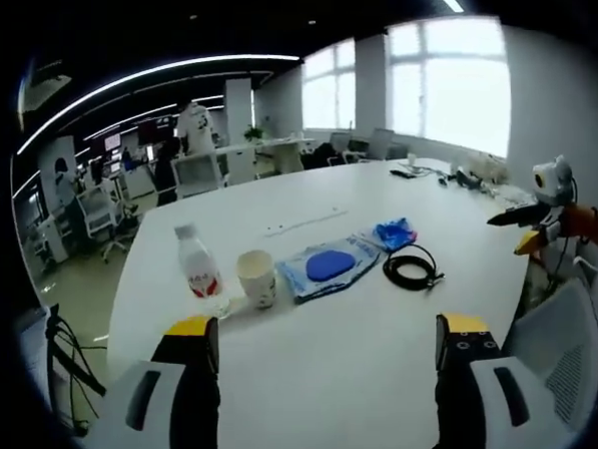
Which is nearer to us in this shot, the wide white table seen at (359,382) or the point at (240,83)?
the wide white table seen at (359,382)

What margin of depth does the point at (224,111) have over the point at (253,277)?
472.9 cm

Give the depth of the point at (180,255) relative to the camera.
26.2 cm

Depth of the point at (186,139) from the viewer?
222.6 cm

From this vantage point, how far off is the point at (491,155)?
112.1 cm

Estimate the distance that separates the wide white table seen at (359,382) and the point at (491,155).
190.0 cm

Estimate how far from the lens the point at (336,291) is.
36.8 cm

